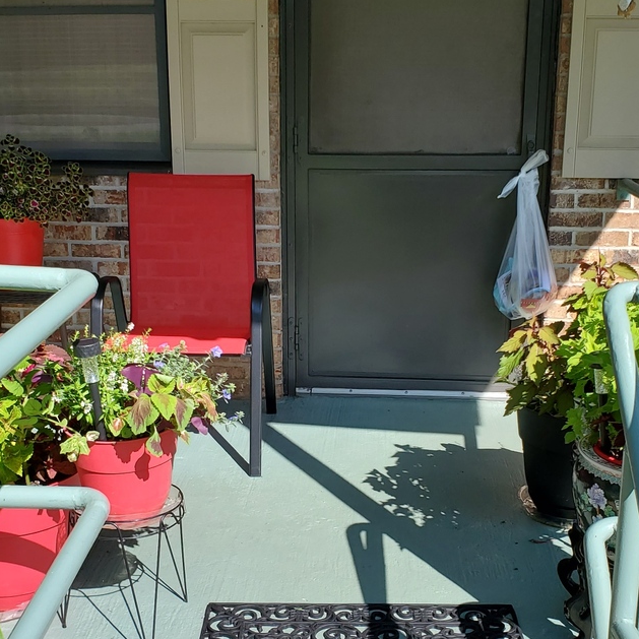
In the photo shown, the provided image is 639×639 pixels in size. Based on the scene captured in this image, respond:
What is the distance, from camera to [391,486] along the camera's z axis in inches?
125

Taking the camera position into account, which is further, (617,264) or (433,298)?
(433,298)

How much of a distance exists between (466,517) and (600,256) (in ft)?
2.87

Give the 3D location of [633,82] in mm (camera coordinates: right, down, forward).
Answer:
(1174, -884, 3646)

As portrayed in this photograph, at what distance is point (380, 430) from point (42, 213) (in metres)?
1.50

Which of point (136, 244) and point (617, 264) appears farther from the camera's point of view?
point (136, 244)

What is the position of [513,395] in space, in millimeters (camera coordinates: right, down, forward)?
(571, 224, 2835)

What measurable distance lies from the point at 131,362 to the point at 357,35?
1889 millimetres

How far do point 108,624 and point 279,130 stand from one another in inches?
86.3

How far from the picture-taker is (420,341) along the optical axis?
4054mm

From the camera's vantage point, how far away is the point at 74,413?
242 cm

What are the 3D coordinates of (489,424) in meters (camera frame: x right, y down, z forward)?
(0.66, 0.41, 3.74)

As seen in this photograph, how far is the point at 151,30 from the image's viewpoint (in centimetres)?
386

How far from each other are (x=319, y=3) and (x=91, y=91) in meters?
0.97

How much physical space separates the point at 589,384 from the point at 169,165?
6.91 feet

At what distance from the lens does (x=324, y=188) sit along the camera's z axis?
156 inches

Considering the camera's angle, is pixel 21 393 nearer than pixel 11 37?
Yes

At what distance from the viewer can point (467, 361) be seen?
13.3 feet

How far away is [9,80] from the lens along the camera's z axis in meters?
3.95

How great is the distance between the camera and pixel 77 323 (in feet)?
13.3

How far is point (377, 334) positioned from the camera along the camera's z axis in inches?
160
